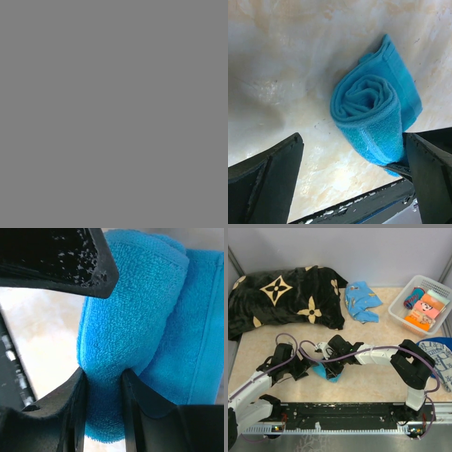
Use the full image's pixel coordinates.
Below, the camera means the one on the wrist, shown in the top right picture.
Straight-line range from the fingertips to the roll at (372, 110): 3 cm.
